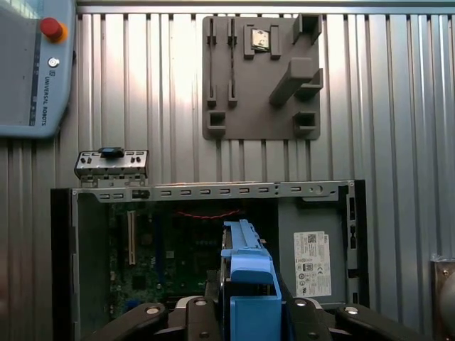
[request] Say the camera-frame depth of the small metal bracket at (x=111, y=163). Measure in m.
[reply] Looks like 0.355 meters.
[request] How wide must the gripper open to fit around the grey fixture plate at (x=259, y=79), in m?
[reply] Approximately 0.204 meters.
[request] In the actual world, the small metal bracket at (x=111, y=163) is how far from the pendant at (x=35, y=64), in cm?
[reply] My estimate is 25.6 centimeters.
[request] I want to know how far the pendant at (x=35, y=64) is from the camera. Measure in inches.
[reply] Depth: 17.9 inches.
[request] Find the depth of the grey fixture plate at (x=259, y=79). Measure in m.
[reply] About 0.494 meters.
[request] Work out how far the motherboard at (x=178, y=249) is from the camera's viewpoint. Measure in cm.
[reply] Estimated at 46.8 centimeters.
